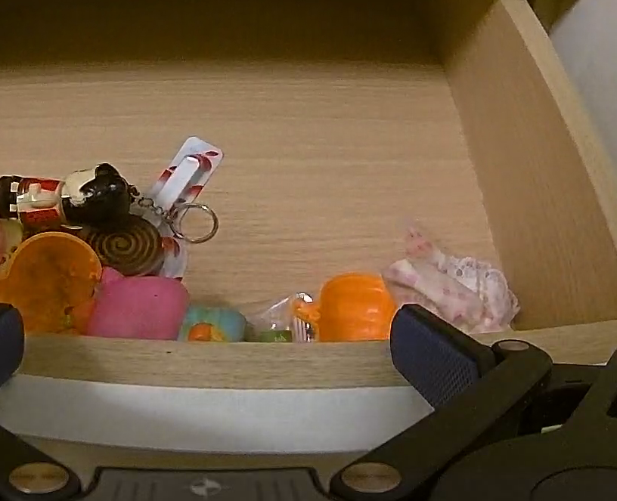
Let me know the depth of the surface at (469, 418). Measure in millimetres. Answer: The depth is 76 mm.
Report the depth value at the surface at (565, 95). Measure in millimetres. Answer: It's roughly 244 mm from the lens.
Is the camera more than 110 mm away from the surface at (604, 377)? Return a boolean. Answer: false
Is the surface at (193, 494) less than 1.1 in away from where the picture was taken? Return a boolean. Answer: false
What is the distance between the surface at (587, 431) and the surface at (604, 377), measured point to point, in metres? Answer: Straight line: 0.020 m.
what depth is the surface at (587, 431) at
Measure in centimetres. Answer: I'd say 6.8 cm.
